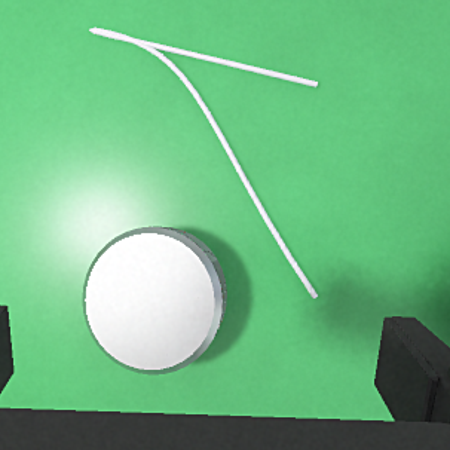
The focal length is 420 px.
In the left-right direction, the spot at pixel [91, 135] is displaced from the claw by 3 inches left.
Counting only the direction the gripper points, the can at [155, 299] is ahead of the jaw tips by 5 inches.
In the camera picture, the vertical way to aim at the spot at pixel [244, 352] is down.
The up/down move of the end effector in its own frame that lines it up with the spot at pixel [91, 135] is 1 inch up.
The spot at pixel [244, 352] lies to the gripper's right.
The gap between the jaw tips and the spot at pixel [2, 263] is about 9 inches.
